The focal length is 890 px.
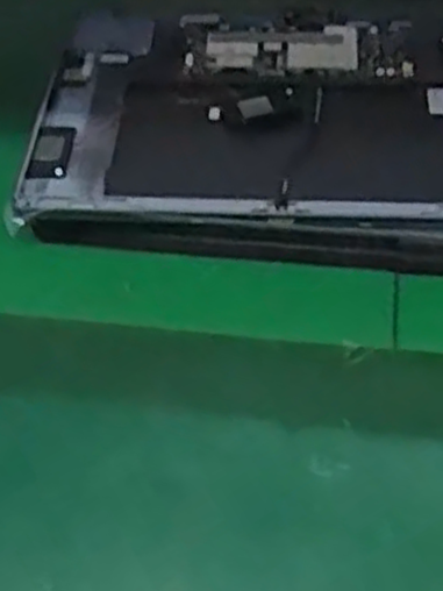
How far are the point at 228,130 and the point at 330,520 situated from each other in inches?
8.33

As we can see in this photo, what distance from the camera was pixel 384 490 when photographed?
0.340 metres

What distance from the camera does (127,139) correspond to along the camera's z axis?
456 millimetres

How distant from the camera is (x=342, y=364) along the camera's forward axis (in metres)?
0.371

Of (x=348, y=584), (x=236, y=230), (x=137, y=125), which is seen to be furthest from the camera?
(x=137, y=125)

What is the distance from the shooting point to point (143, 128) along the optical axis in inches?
18.03

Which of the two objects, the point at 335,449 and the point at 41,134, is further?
the point at 41,134

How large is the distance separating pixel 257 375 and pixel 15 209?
140mm

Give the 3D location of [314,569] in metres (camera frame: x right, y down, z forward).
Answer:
(0.034, 0.101, 0.327)

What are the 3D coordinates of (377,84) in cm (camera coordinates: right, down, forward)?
(8.4, -11.3, 47.8)

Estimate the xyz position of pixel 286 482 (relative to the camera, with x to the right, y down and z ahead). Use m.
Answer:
(0.025, 0.073, 0.345)

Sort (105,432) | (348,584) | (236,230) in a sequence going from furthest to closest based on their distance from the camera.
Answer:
(236,230) → (105,432) → (348,584)

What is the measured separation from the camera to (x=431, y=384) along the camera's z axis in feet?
1.187

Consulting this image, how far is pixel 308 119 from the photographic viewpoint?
0.461m

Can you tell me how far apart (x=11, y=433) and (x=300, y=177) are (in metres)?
0.180

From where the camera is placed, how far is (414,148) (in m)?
0.439

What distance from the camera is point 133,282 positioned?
0.433 metres

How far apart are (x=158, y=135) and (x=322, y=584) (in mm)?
238

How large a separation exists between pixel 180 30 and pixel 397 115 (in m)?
0.133

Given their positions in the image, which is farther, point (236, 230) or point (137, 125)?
point (137, 125)

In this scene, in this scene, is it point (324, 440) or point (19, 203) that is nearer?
point (324, 440)

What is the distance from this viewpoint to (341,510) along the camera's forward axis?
1.106ft

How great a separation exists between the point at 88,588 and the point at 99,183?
0.198 metres
